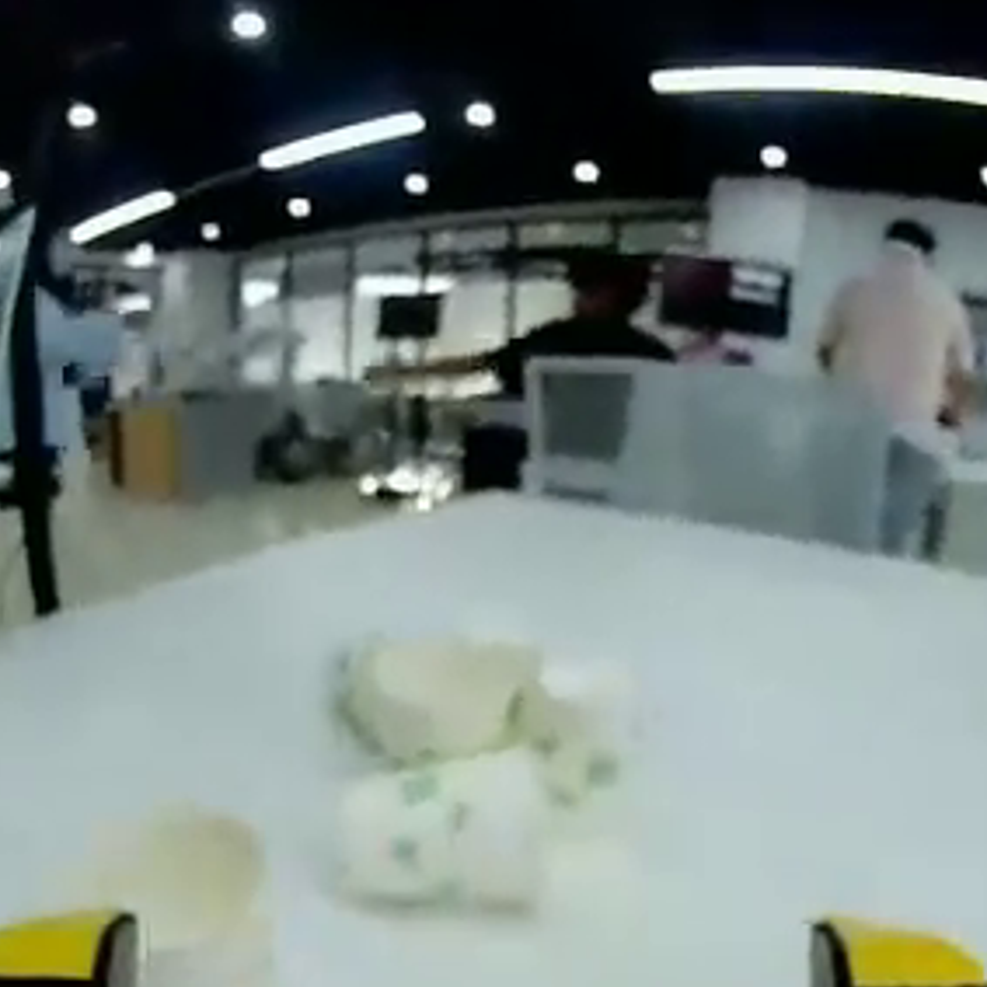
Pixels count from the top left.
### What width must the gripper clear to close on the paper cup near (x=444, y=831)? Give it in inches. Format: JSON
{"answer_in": 3.3}

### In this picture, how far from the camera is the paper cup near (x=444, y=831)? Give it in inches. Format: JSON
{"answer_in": 11.5}

